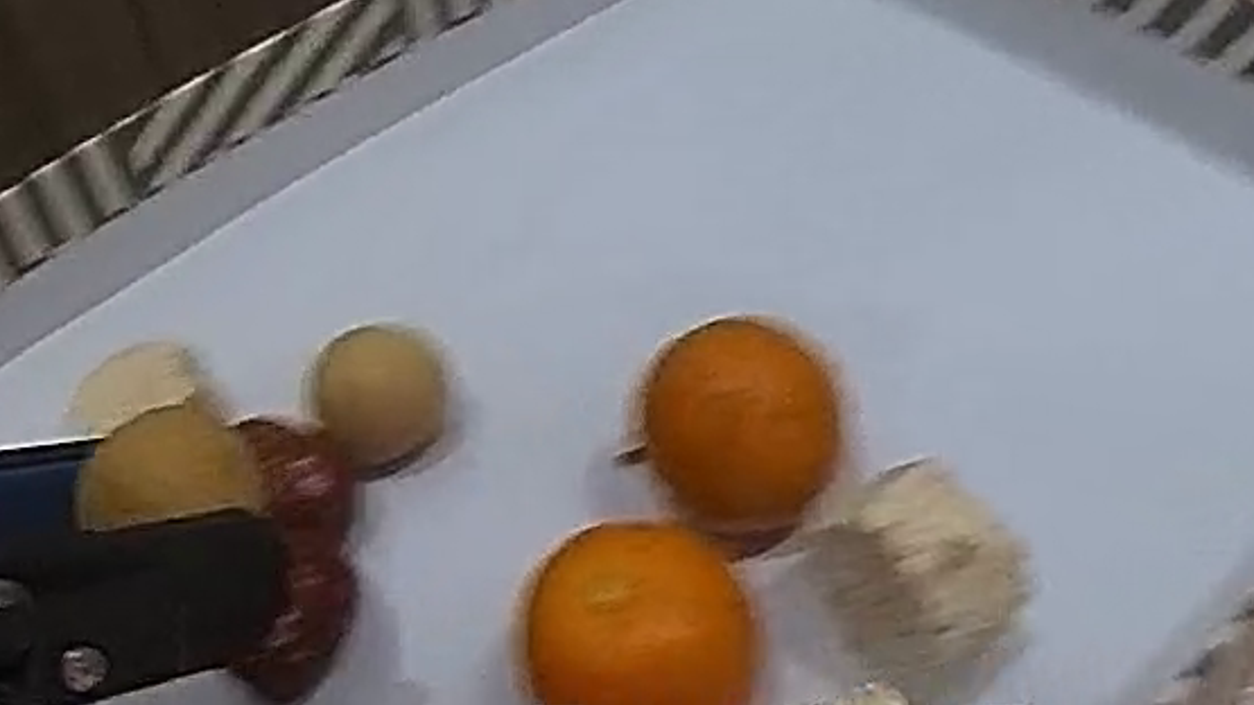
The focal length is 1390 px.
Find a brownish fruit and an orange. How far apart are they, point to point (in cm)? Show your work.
Brownish fruit: at (324, 588), depth ≈ 20.5 cm
Orange: at (638, 629), depth ≈ 18.1 cm
Gap across the image ≈ 5.1 cm
Depth gap = 20.5 − 18.1 = 2.4 cm
Distance = √(gap across the image² + depth gap²) = √(5.1² + 2.4²) = 5.6 cm
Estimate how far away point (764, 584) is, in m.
0.216
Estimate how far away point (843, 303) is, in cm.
26.0
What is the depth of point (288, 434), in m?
0.224
